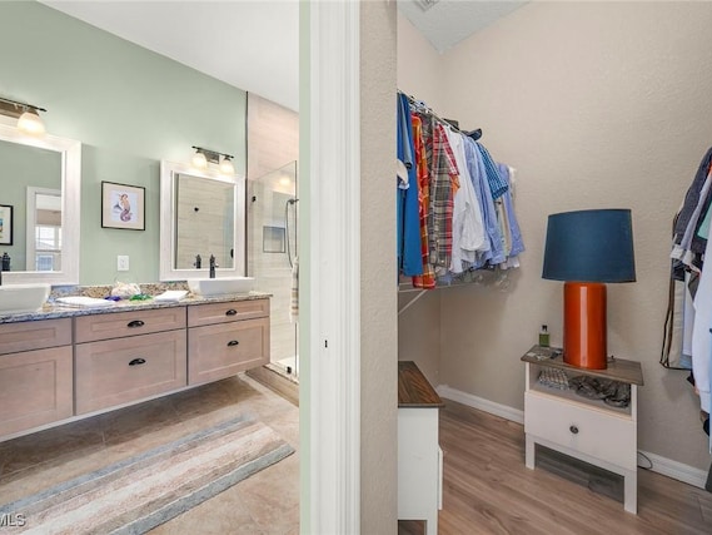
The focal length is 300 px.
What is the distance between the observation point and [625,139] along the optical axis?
165 centimetres

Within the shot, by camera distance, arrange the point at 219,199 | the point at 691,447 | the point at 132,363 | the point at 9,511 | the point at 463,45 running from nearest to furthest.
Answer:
the point at 9,511 → the point at 691,447 → the point at 132,363 → the point at 463,45 → the point at 219,199

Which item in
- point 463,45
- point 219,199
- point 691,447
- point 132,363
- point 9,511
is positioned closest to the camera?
point 9,511

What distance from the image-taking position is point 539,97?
190 centimetres

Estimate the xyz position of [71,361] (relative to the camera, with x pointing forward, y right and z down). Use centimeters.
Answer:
(156, -159, 53)

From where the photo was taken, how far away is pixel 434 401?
40.8 inches

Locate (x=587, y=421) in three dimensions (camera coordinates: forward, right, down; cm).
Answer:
(141, 104, 70)

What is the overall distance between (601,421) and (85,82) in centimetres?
358

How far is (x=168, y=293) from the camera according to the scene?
2.10m

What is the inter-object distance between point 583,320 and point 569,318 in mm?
54

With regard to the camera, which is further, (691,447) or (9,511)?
(691,447)

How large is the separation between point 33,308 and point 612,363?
304 cm

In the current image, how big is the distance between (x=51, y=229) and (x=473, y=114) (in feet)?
9.69

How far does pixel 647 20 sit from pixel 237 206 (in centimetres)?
292

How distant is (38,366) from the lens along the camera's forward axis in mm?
1452

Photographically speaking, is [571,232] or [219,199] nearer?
[571,232]

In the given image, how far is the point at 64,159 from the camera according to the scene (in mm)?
1840

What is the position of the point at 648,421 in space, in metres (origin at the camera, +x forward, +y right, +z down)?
(1.60, 1.48, 0.79)

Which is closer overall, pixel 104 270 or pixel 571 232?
pixel 571 232

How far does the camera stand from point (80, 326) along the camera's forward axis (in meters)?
1.59

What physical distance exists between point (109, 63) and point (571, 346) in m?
3.41

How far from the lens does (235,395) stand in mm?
2309

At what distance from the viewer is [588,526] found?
1.23m
